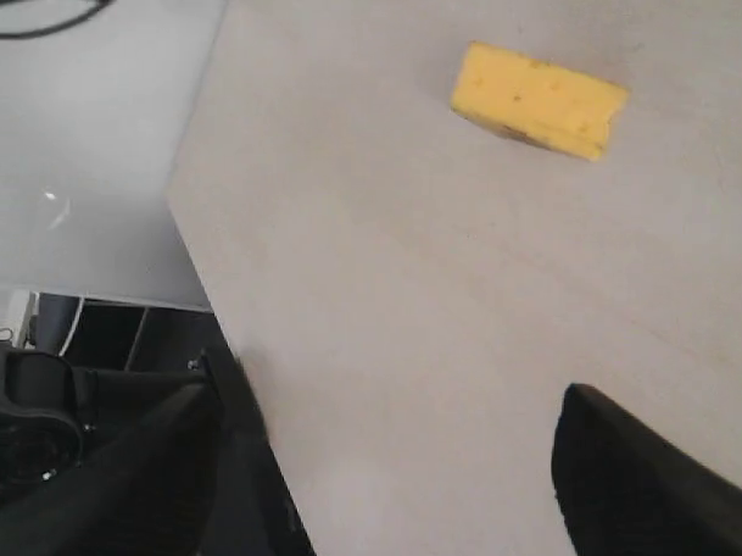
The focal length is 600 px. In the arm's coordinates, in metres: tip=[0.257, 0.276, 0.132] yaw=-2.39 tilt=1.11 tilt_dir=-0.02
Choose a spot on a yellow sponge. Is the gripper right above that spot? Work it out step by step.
Yellow sponge: at (539, 100)
Spot straight below the gripper: (740, 449)
Offset right in the picture: about -0.046 m
Offset up in the picture: about 0.147 m
Picture right, in the arm's axes = (cos(yaw), sin(yaw)) = (cos(-2.39), sin(-2.39)) = (-0.731, -0.683)
Picture up, in the arm's axes = (-sin(yaw), cos(yaw)) = (0.683, -0.731)
Move = offset right * picture right + offset up * picture up = -0.046 * (-0.731, -0.683) + 0.147 * (0.683, -0.731) = (0.134, -0.076) m
New position = tip + move = (0.257, 0.276) + (0.134, -0.076) = (0.391, 0.200) m
Distance to move = sqrt(0.134^2 + (-0.076)^2) = 0.154 m
Lined up (within 0.02 m)? 0.154 >= 0.02, so no
